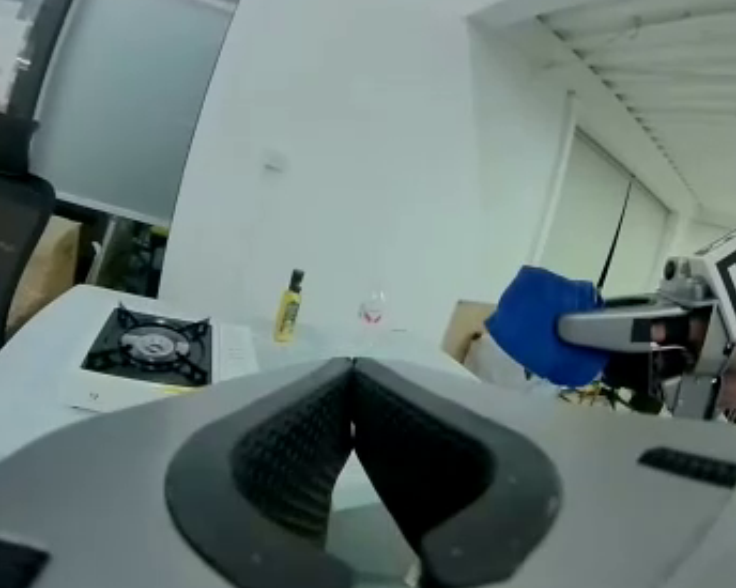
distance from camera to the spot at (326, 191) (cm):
145
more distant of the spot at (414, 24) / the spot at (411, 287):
spot at (411, 287)
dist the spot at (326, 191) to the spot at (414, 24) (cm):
100
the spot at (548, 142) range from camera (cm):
197
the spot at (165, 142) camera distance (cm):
134
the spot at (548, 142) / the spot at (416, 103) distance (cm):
118
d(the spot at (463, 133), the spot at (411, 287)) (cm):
93
